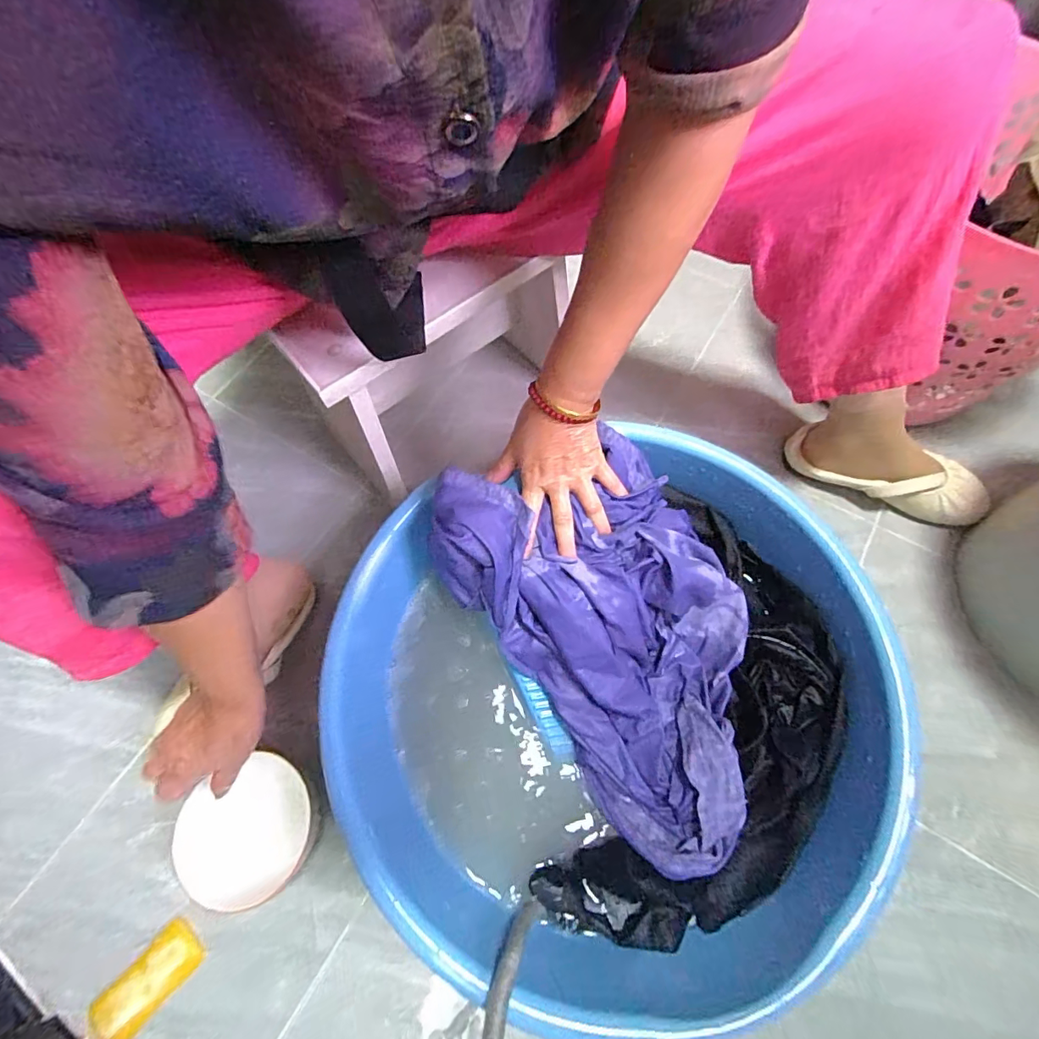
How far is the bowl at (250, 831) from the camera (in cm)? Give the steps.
Edge pixels: (252, 753), (251, 908)
Physical size ≈ 15.6 cm
Size in pixels = √((252 - 251)² + (908 - 753)²) = 155 px
Focal length ≈ 480 px
Depth = focal length · physical size / size in pixels = 480 · 15.6 / 155 = 48.3 cm
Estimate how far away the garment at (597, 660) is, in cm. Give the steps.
Edge pixels: (445, 471), (717, 872)
Physical size ≈ 44.5 cm
Size in pixels = √((717 - 445)² + (872 - 471)²) = 485 px
Depth = focal length · physical size / size in pixels = 480 · 44.5 / 485 = 44.0 cm
